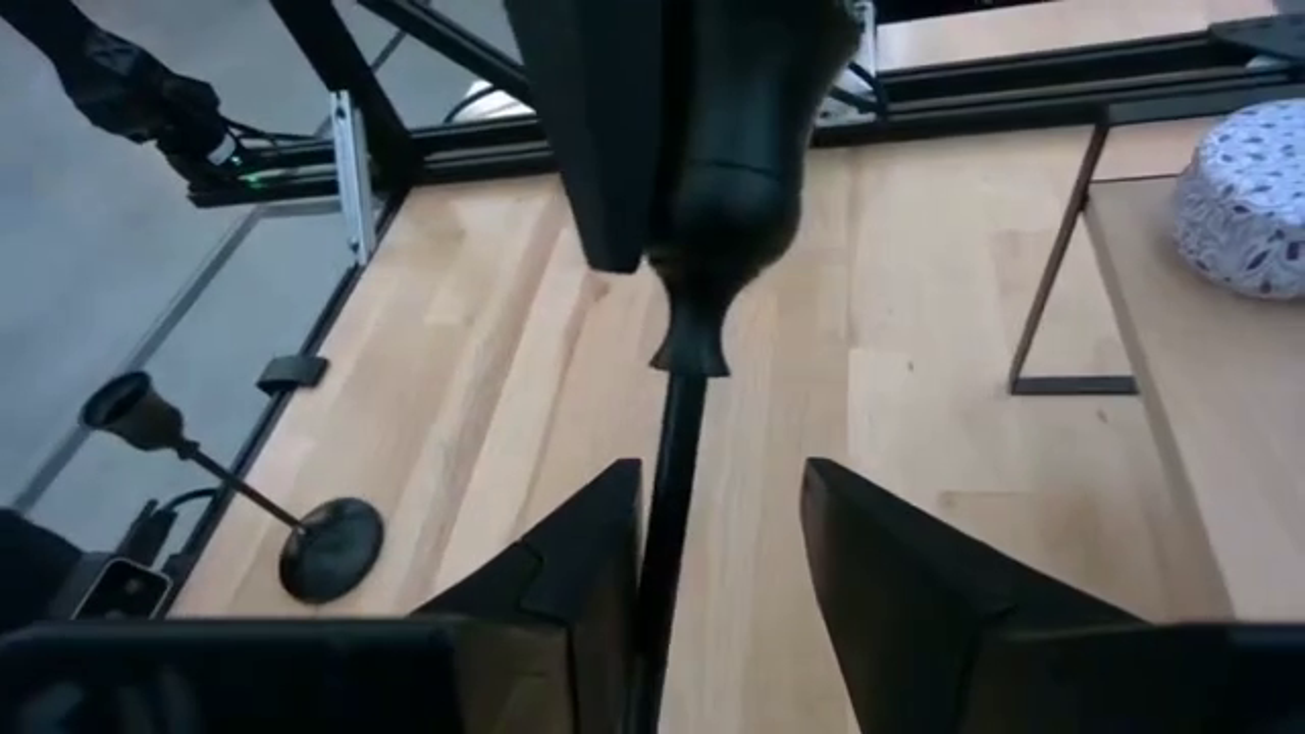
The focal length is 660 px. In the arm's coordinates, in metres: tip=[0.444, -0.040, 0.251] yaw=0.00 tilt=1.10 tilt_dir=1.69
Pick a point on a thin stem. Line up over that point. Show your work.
Thin stem: at (675, 461)
Going straight down, the gripper lands at: (719, 481)
Gap right in the picture ≈ -0.003 m
Gap up in the picture ≈ -0.009 m, ignoring height (the point only appears above the landing spot because of the viewpoint)
Picture right, in the arm's axes = (cos(yaw), sin(yaw)) = (cos(0.00), sin(0.00)) = (1.000, 0.000)
Picture up, in the arm's axes = (-sin(yaw), cos(yaw)) = (0.000, 1.000)
Move = gap right × picture right + gap up × picture up = -0.003 × (1.000, 0.000) + (-0.009) × (0.000, 1.000) = (-0.003, -0.009) m
Goal = tip + move = (0.444, -0.040) + (-0.003, -0.009) = (0.441, -0.049) m
Distance to move = √((-0.003)² + (-0.009)²) = 0.009 m
Lined up before the move (within 0.02 m)? 0.009 < 0.02, so yes
